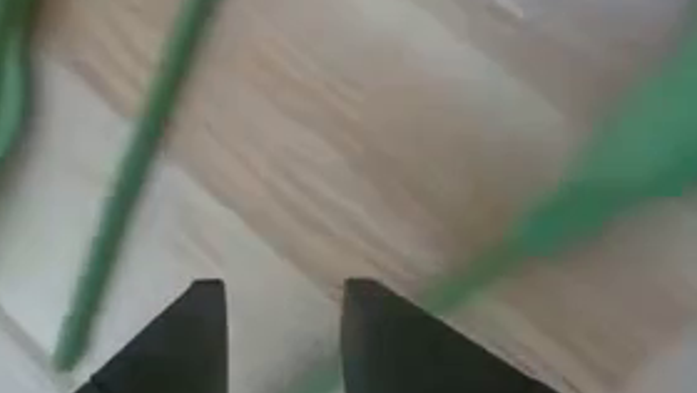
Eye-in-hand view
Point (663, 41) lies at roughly 11.8 cm from the camera.
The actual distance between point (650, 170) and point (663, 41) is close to 1.9 cm.
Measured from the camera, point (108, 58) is 13.4 cm away.
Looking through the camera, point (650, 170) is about 11.2 cm away.
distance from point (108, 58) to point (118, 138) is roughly 1.4 cm
